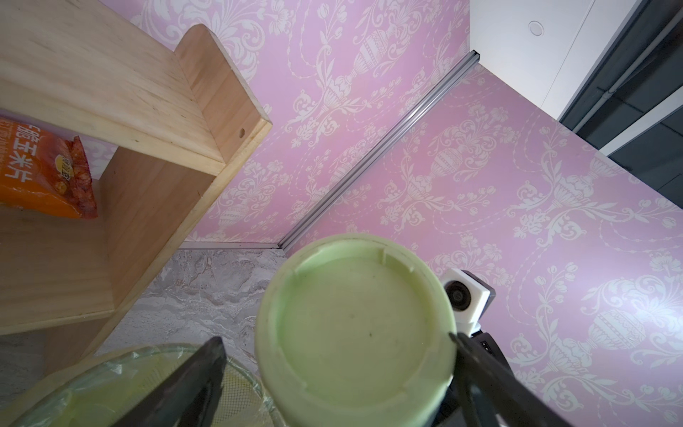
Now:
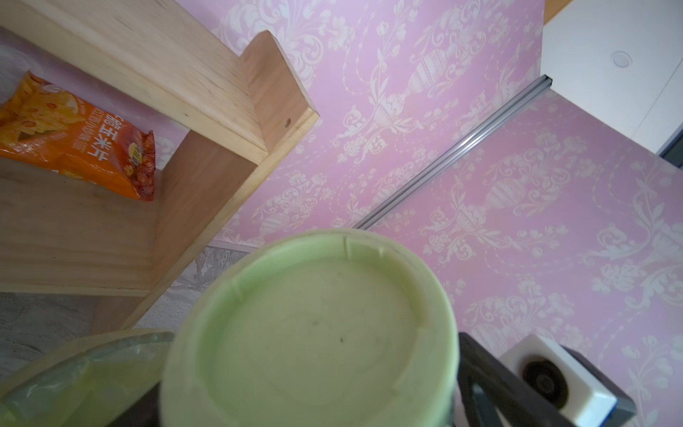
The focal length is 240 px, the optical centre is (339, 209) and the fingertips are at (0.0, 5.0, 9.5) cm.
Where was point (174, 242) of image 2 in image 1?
[134, 258]
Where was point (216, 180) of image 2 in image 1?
[171, 191]
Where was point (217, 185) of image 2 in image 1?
[173, 196]
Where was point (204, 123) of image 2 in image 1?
[155, 146]
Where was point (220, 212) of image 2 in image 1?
[182, 224]
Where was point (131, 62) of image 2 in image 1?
[65, 95]
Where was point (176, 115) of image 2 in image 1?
[125, 142]
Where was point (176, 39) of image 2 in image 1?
[103, 49]
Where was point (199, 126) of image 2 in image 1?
[151, 150]
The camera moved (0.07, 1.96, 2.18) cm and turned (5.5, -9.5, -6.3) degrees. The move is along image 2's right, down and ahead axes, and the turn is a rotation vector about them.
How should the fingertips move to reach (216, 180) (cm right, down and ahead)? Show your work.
Same point in image 1: (171, 191)
Lens distortion: small
With the camera's turn undone = (171, 191) rotated by (-5.5, 9.5, 6.3) degrees = (227, 200)
Parallax in y = 200 - 180 = 20 px
Pixels from centre = 200 - 209 = -9 px
Depth = (focal length · move down - pixels from centre · move ahead) / parallax = (240 · 1.96 - (-9) · 2.18) / 20 = (470.4 - (-19.62)) / 20 = 490.02 / 20 = 24.5 cm
Right of the camera ≈ -12.5 cm
Down from the camera ≈ -2.8 cm
Offset = (right, down, depth) - fingertips = (-12.5, -2.8, 24.5) - (0.0, 5.0, 9.5) = (-12.5, -7.8, 15.0) cm
Between the fingers? no
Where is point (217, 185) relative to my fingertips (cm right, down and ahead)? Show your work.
Same point in image 1: (173, 196)
Lens distortion: small
With the camera's turn undone = (173, 196) rotated by (-5.5, 9.5, 6.3) degrees = (228, 205)
Parallax in y = 205 - 185 = 20 px
Pixels from centre = 205 - 209 = -4 px
Depth = (focal length · move down - pixels from centre · move ahead) / parallax = (240 · 1.96 - (-4) · 2.18) / 20 = (470.4 - (-8.72)) / 20 = 479.12 / 20 = 24.0 cm
Right of the camera = (x - centre x) · depth / focal length = (217 - 339) · 24.0 / 240 = -12.2 cm
Down from the camera = (y - centre y) · depth / focal length = (185 - 209) · 24.0 / 240 = -2.4 cm
Offset = (right, down, depth) - fingertips = (-12.2, -2.4, 24.0) - (0.0, 5.0, 9.5) = (-12.2, -7.4, 14.5) cm
Between the fingers? no
